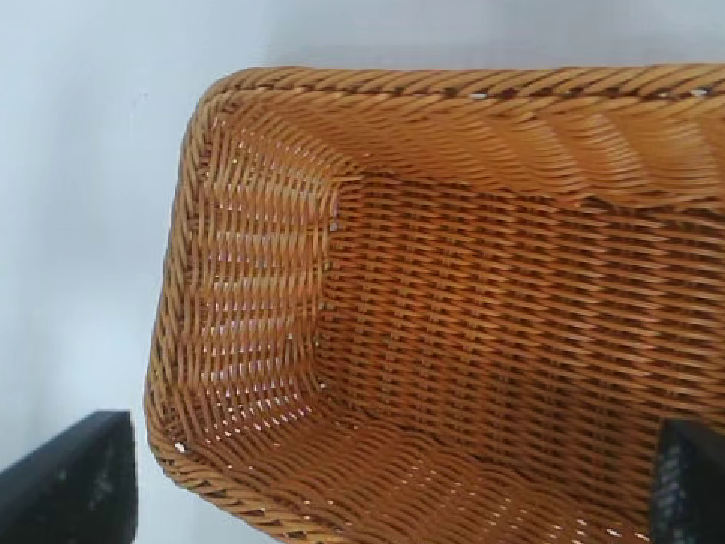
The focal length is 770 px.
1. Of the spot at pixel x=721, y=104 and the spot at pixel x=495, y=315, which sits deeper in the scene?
The spot at pixel x=495, y=315
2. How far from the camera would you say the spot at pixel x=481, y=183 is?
330 mm
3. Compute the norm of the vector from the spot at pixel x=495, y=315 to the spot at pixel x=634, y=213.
74 mm
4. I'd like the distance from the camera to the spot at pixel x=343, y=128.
330 mm
